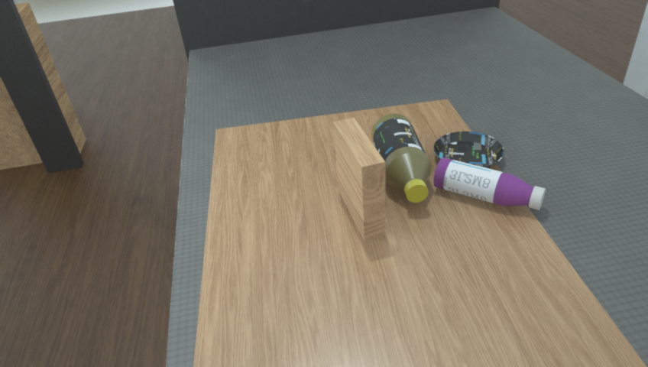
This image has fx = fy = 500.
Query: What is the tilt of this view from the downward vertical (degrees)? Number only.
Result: 54
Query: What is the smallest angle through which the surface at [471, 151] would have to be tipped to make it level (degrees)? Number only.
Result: 0
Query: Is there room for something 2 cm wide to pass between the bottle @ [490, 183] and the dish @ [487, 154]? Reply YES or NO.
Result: NO
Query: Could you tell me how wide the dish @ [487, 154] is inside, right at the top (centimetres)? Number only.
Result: 10
